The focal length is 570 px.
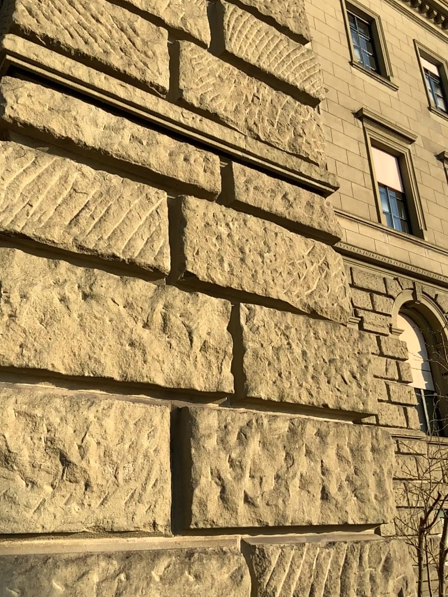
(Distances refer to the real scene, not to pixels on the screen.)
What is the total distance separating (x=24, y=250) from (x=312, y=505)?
61.2 inches

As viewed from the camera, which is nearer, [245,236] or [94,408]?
[94,408]

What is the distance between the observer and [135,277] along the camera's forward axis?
236cm

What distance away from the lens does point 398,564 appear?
2.55 m

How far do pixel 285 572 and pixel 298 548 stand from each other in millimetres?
112

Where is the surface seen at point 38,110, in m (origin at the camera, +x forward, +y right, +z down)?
(2.33, -0.77, -0.77)

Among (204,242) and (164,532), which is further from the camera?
(204,242)

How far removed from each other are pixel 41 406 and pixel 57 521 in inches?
14.5

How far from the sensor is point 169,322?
2350 mm

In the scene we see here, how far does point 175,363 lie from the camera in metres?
2.30

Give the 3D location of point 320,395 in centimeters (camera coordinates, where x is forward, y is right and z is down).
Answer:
(265, 44, 45)

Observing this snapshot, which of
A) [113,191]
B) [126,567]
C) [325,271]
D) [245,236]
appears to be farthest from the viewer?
[325,271]

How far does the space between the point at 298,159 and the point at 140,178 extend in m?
1.17

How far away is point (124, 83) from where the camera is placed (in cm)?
270

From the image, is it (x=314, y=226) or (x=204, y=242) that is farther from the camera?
(x=314, y=226)

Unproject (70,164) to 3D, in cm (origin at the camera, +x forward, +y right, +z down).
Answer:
(239, -65, -57)

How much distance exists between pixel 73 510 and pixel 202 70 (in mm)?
2331

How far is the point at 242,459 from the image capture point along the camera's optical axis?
7.47ft

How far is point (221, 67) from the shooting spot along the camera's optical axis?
127 inches

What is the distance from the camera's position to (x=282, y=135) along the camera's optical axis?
132 inches

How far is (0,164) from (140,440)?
1197 millimetres

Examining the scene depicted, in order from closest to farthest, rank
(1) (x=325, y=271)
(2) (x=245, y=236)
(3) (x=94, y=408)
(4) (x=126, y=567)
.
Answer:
(4) (x=126, y=567), (3) (x=94, y=408), (2) (x=245, y=236), (1) (x=325, y=271)

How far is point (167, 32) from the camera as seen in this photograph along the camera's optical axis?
9.91 ft
